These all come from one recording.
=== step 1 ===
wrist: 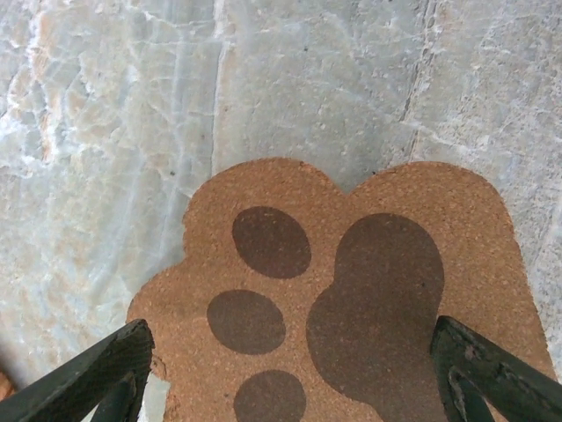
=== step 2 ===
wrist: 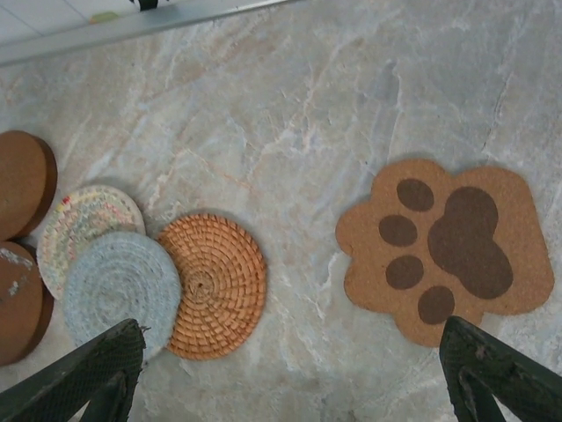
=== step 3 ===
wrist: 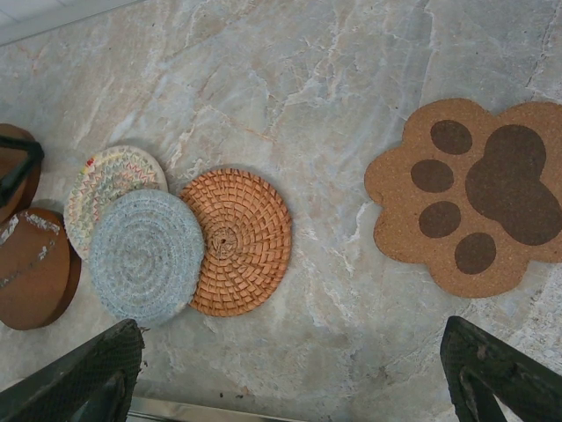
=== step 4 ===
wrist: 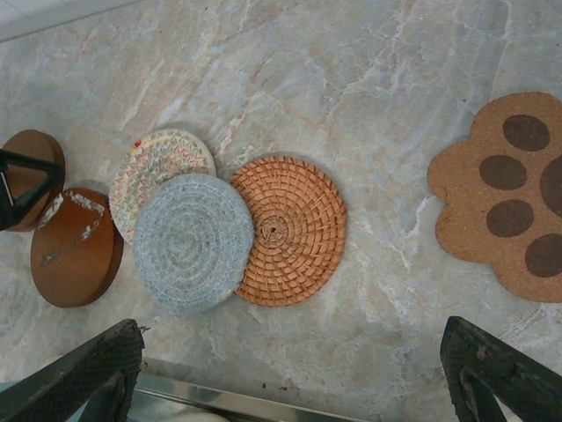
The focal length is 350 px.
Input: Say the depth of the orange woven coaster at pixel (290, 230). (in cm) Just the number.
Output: 24.1
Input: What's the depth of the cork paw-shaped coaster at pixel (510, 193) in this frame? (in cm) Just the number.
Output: 19.2
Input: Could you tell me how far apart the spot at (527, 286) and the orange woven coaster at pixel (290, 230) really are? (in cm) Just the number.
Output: 14.2
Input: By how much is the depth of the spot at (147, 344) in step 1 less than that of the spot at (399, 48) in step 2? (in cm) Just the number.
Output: 15.4
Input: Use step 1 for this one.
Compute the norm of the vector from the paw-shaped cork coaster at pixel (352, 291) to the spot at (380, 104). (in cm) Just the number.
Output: 5.5
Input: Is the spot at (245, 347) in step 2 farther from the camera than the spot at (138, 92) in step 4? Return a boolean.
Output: false
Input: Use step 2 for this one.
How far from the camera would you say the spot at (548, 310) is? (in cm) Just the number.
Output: 19.6
